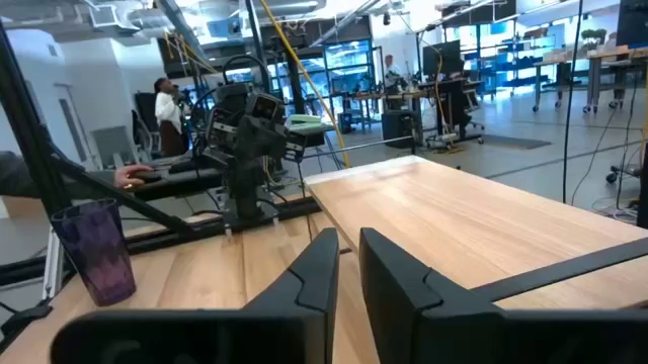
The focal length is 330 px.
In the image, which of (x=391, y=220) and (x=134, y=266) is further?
(x=134, y=266)

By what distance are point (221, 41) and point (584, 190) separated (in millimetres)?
4149

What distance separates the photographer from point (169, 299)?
1.688 ft

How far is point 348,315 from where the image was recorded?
42.3cm

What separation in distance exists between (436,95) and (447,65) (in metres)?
0.417

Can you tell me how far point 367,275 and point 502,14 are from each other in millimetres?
5290

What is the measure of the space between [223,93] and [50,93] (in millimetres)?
4292

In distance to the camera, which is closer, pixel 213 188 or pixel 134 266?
pixel 134 266

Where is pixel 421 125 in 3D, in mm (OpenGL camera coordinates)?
(1280, 732, -4153)

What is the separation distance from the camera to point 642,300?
0.173 meters

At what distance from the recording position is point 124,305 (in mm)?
516

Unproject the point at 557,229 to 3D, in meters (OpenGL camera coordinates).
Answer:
(0.187, -0.036, -0.256)

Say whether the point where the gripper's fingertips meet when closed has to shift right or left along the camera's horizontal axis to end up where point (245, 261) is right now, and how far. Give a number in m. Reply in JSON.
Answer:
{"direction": "left", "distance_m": 0.150}

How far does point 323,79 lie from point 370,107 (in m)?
0.791

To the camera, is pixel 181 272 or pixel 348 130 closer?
pixel 181 272

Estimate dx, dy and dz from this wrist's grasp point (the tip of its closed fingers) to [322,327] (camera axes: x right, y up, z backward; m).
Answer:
(-0.010, -0.004, 0.058)

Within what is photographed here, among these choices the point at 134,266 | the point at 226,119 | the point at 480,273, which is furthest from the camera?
the point at 134,266

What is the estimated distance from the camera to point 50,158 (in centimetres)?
61.6

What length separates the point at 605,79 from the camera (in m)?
4.248

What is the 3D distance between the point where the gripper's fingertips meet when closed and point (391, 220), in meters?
0.220

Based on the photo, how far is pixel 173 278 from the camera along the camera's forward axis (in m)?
0.578

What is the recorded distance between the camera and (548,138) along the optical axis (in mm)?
3744

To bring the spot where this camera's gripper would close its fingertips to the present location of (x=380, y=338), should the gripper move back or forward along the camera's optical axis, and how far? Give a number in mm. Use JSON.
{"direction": "back", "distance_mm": 26}

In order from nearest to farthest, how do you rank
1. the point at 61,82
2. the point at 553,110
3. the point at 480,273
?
the point at 480,273 → the point at 61,82 → the point at 553,110

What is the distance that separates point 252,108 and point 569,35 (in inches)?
196.34

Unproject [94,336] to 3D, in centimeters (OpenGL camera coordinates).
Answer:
(-2.4, -1.6, -3.5)

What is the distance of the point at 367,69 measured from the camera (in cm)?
466.5
